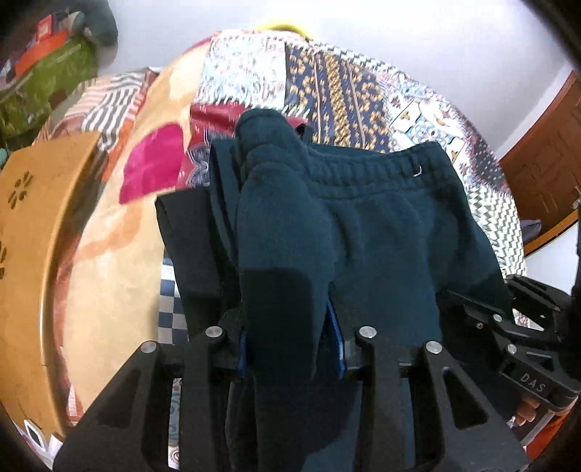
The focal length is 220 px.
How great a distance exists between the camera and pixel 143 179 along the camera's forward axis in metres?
0.184

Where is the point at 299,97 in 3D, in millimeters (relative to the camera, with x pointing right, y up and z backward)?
(10, 181, -255)

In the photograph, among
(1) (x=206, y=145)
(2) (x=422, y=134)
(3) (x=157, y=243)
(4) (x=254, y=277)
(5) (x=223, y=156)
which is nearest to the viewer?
(4) (x=254, y=277)

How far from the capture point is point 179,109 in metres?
0.209

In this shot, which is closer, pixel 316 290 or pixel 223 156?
pixel 316 290

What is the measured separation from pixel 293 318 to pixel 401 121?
0.379 metres

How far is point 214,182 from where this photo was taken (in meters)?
0.136

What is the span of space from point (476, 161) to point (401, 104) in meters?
0.190

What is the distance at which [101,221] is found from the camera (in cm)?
17.2

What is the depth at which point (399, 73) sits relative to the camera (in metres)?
0.343

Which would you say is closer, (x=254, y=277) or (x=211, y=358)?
(x=211, y=358)

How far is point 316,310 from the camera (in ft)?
0.301

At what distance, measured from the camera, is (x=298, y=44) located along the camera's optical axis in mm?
266

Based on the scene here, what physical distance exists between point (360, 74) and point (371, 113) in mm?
90

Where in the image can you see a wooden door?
[545, 163]

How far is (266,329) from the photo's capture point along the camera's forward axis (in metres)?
0.088

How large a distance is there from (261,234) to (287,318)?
3.8cm

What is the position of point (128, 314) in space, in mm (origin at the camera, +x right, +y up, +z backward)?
(-139, -68, -143)

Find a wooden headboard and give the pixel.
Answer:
(32, 254)
